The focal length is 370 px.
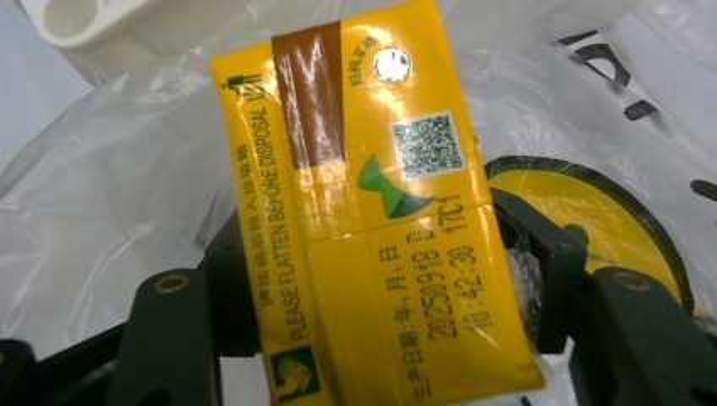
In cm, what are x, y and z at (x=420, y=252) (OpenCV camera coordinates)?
(0.9, 0.8, 5.6)

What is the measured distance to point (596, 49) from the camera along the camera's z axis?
0.506 ft

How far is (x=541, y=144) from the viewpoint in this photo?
0.159 m

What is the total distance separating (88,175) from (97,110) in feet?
0.062

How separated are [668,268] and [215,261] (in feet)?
0.561

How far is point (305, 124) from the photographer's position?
60 mm

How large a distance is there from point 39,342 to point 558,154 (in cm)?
19.9

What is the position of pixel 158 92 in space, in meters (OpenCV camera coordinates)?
(-0.059, -0.032, 0.107)

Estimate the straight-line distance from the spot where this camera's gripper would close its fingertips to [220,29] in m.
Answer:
0.080

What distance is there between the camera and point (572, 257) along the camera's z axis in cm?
7.1

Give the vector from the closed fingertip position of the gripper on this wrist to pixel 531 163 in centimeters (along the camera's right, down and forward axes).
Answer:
(6.6, -2.4, 4.6)

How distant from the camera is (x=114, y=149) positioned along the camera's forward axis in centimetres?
10.8

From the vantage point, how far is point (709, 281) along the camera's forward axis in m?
0.141

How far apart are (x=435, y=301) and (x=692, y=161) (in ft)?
0.473

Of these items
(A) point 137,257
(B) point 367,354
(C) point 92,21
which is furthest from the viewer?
(A) point 137,257

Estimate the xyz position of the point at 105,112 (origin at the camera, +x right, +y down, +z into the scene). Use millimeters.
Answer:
(-72, -26, 105)

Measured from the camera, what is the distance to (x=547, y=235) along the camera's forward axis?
3.02 inches

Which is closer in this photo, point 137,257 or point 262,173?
point 262,173

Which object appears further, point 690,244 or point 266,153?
point 690,244

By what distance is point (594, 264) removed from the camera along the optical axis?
0.150 m

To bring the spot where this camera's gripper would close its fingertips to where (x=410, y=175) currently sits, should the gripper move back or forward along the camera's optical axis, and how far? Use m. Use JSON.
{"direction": "back", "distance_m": 0.055}

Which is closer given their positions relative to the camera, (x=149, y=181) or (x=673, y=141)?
(x=149, y=181)

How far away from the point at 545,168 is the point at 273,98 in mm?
135

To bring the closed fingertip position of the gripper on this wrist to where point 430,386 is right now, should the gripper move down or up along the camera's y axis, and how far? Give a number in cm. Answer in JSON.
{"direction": "down", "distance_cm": 2.1}

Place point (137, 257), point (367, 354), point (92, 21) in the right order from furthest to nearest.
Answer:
point (137, 257), point (92, 21), point (367, 354)

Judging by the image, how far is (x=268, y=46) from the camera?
6.3 cm

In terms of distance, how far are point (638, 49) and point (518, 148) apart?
0.199ft
